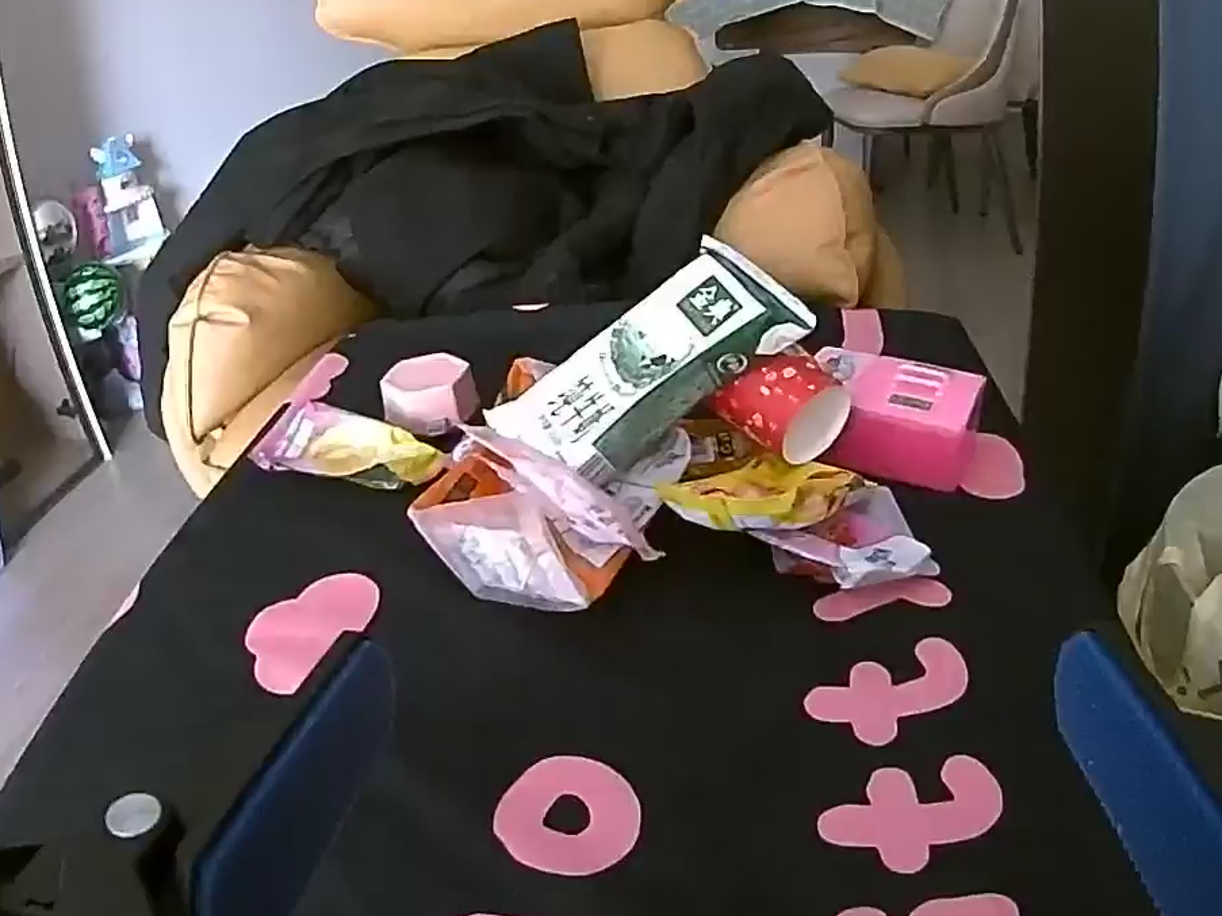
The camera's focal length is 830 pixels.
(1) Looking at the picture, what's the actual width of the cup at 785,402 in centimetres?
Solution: 6.4 cm
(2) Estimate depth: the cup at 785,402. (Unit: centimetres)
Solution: 43.0 cm
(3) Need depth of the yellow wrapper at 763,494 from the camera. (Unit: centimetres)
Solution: 40.9 cm
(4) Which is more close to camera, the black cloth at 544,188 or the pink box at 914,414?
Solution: the pink box
